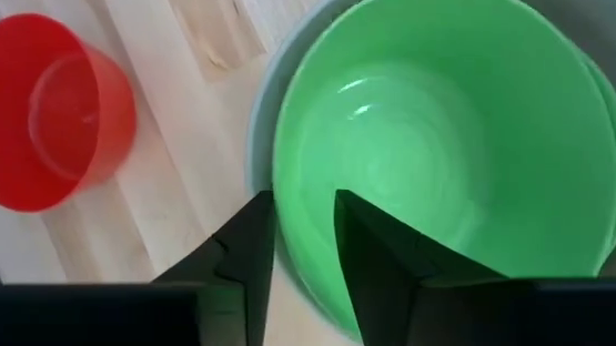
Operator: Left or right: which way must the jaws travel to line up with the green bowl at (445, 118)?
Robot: right
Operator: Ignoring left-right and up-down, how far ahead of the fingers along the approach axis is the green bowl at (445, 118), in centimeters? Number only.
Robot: 4.3
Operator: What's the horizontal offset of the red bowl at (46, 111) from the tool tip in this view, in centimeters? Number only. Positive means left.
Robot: 18.1
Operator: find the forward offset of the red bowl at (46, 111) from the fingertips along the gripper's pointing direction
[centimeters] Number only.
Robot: 16.1
